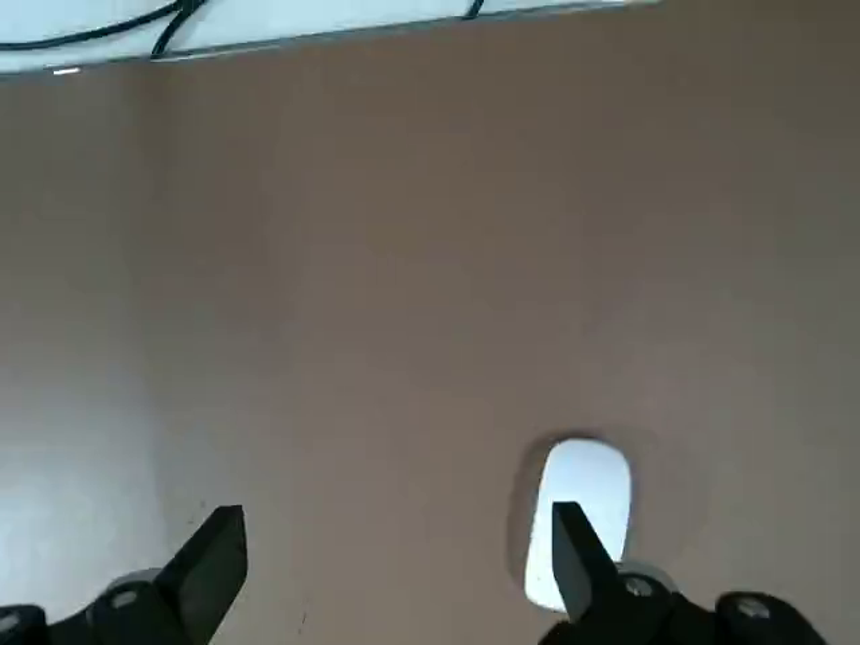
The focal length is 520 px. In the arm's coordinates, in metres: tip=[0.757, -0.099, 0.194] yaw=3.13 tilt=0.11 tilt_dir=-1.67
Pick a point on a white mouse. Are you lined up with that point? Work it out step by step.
White mouse: at (586, 470)
Going straight down, the gripper lands at: (417, 407)
Error right in the picture ~ 0.106 m
Error up in the picture ~ -0.039 m
Picture right, in the arm's axes = (cos(yaw), sin(yaw)) = (cos(3.13), sin(3.13)) = (-1.000, 0.012)
Picture up, in the arm's axes = (-sin(yaw), cos(yaw)) = (-0.012, -1.000)
Move = error right * picture right + error up * picture up = 0.106 * (-1.000, 0.012) + (-0.039) * (-0.012, -1.000) = (-0.106, 0.040) m
Goal = tip + move = (0.757, -0.099) + (-0.106, 0.040) = (0.651, -0.059) m
Length of the move = sqrt((-0.106)**2 + 0.040**2) = 0.113 m
Lined up (within 0.02 m)? 0.113 >= 0.02, so no
